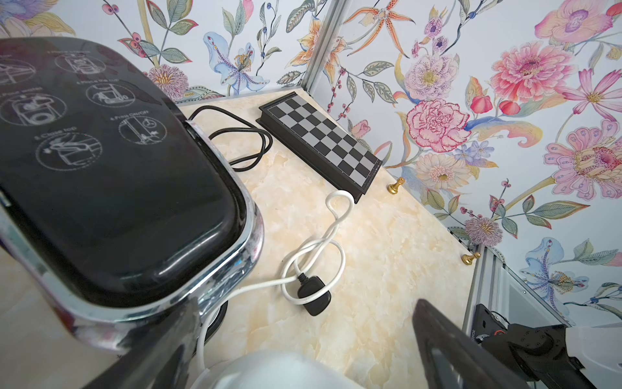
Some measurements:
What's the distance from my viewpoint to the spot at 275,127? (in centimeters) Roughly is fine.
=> 53
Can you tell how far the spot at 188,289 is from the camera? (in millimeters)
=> 98
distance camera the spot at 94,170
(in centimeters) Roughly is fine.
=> 10
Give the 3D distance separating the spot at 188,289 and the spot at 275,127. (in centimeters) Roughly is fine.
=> 47
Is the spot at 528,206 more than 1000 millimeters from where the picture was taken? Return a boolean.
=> false
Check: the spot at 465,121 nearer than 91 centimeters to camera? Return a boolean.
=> true
